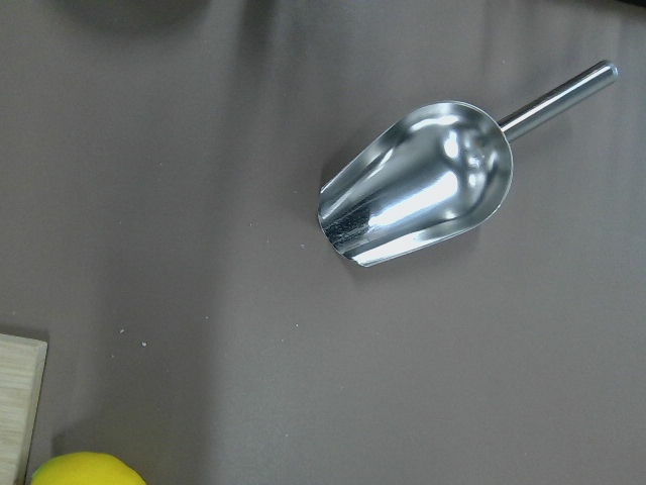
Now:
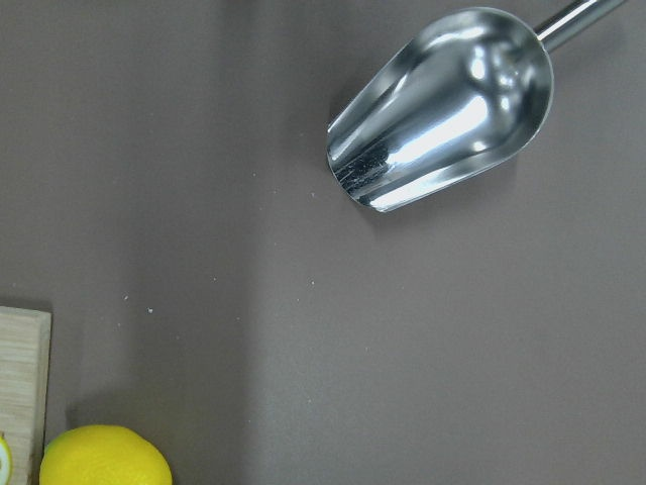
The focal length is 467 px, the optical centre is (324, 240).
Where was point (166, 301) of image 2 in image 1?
[159, 336]
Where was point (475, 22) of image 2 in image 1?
[451, 112]
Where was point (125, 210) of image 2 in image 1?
[128, 249]
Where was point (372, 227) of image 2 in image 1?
[354, 279]
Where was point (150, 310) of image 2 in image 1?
[144, 344]
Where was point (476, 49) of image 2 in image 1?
[451, 133]
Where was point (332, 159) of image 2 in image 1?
[322, 217]
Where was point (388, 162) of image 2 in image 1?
[370, 223]
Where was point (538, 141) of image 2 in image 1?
[499, 212]
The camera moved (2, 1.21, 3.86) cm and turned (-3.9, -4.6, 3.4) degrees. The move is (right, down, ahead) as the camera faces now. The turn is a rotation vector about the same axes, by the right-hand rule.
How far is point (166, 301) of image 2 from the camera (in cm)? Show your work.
Same point in image 1: (159, 336)
Lens distortion: small
Without the rotation = (159, 336) rotated by (3.9, 4.6, -3.4) degrees = (207, 310)
Parallax in x = 207 - 166 = 41 px
Pixels from centre = 207 - 324 = -117 px
Depth = (focal length * move right - pixels from centre * move ahead) / parallax = (467 * 2 - (-117) * 3.86) / 41 = (934 - (-451.62)) / 41 = 1385.62 / 41 = 33.8 cm
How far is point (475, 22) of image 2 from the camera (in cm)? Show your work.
Same point in image 1: (451, 112)
Lens distortion: small
Without the rotation = (451, 112) rotated by (3.9, 4.6, -3.4) degrees = (486, 64)
Parallax in y = 64 - 22 = 42 px
Pixels from centre = 64 - 240 = -176 px
Depth = (focal length * move down - pixels from centre * move ahead) / parallax = (467 * 1.21 - (-176) * 3.86) / 42 = (565.07 - (-679.36)) / 42 = 1244.43 / 42 = 29.6 cm
